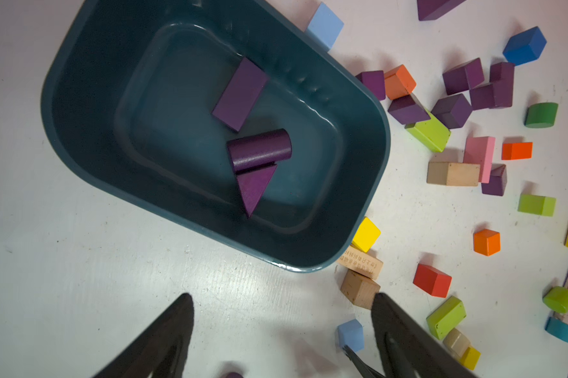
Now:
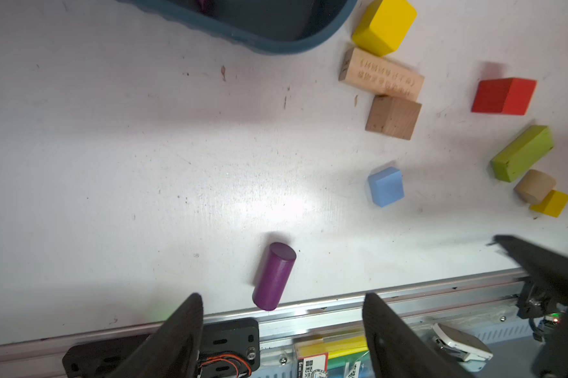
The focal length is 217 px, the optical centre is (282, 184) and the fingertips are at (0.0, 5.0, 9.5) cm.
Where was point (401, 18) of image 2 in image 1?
[370, 235]
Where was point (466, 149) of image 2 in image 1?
[409, 308]
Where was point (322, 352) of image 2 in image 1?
out of view
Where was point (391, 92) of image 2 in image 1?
[361, 270]
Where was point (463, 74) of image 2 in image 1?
[408, 258]
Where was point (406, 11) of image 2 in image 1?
[373, 231]
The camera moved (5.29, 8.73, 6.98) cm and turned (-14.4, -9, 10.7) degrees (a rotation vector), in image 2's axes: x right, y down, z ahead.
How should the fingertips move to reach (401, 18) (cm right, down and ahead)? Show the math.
Match in image 1: (370, 235)
Lens distortion: small, but non-square pixels can throw off triangulation
Depth ~ 16.3 cm
Right of the camera ~ 9.0 cm
Down from the camera ~ -11.7 cm
From the fingertips = (right, down, depth) - fingertips = (9.0, -11.7, 16.3) - (0.0, 5.0, 9.5) = (9.0, -16.7, 6.8) cm
Between the fingers? no
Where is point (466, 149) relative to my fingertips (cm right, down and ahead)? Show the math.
Match in image 1: (409, 308)
Lens distortion: small, but non-square pixels can throw off triangulation
Depth ~ 24.2 cm
Right of the camera ~ 20.6 cm
Down from the camera ~ -3.7 cm
From the fingertips = (right, down, depth) - fingertips = (20.6, -3.7, 24.2) - (0.0, 5.0, 9.5) = (20.6, -8.7, 14.7) cm
Between the fingers? no
